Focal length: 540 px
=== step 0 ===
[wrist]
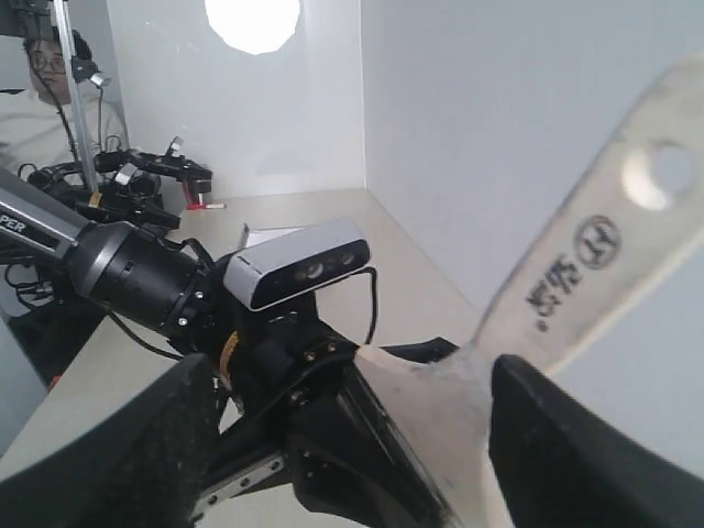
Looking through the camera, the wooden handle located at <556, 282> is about 5.1 inches away.
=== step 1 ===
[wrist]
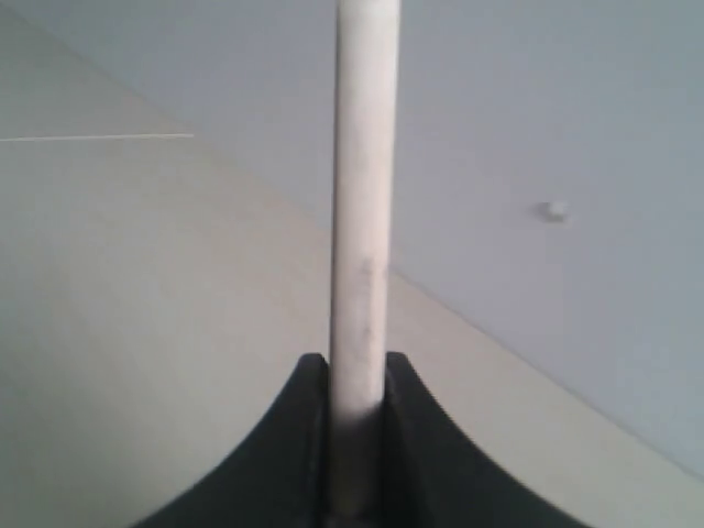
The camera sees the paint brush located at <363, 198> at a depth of 3.4 inches.
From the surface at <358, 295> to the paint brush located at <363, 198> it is 0.6 inches.
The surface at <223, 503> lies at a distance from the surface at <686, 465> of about 16.7 inches.
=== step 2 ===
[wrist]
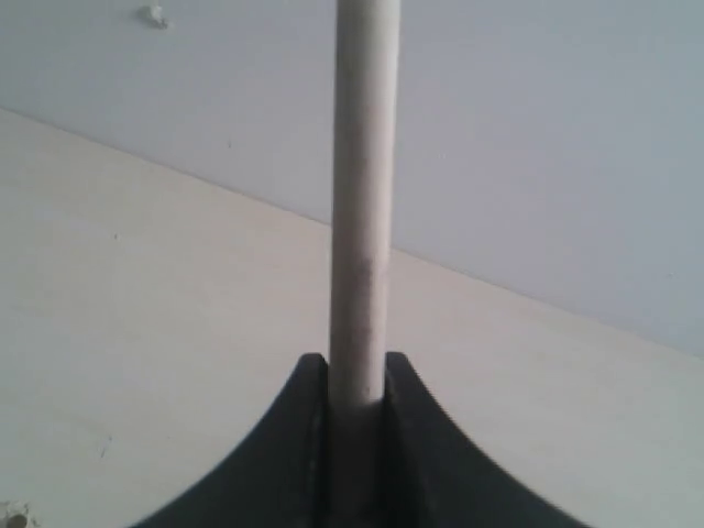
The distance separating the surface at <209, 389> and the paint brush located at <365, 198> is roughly 10.7 inches.
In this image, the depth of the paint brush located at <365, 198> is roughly 3.4 inches.
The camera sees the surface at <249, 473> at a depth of 2.8 inches.
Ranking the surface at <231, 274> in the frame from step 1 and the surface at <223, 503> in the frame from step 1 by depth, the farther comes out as the surface at <231, 274> in the frame from step 1.
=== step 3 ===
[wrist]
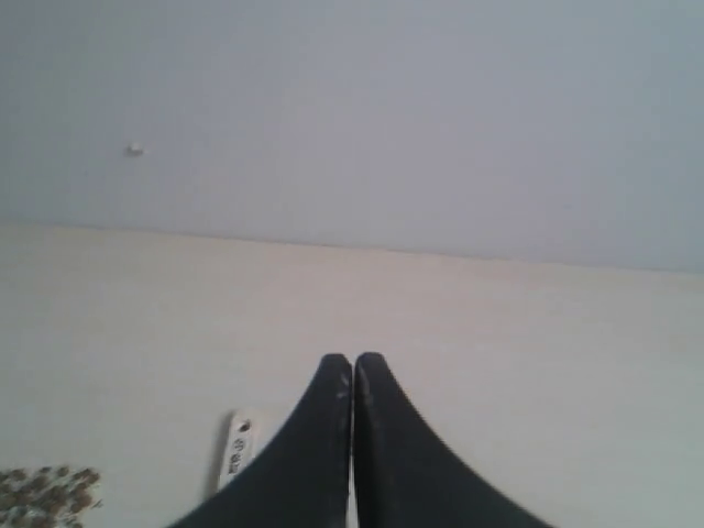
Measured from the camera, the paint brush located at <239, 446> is 18.6 inches away.
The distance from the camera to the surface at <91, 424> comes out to 19.6 inches.
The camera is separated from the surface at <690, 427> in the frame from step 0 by 18.6 inches.
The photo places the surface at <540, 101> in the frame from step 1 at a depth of 16.3 inches.
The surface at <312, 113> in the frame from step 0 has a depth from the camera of 73.8 inches.
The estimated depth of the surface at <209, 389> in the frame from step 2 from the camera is 12.8 inches.
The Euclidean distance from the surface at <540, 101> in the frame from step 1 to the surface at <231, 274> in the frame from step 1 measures 11.3 inches.
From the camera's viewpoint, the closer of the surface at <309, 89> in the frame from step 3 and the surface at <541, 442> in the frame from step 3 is the surface at <541, 442> in the frame from step 3.
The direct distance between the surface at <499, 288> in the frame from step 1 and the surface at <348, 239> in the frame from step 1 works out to 15.7 inches.
